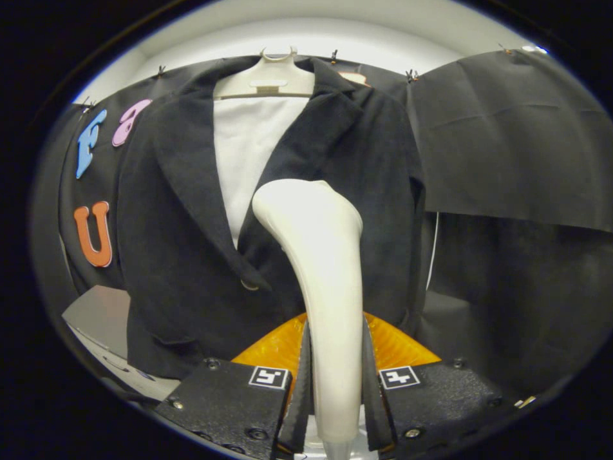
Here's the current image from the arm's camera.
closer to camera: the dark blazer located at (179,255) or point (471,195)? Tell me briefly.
The dark blazer located at (179,255), by the look of it.
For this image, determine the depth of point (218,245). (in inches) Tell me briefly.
Approximately 6.2 inches.
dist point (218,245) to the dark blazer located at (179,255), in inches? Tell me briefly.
approx 2.0 inches
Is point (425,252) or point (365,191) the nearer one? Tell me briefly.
Point (365,191) is nearer the lens.
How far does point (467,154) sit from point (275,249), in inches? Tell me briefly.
Looks like 26.3 inches.
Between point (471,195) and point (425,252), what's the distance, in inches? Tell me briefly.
Looks like 15.5 inches.
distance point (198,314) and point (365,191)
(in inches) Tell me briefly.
approx 8.7 inches
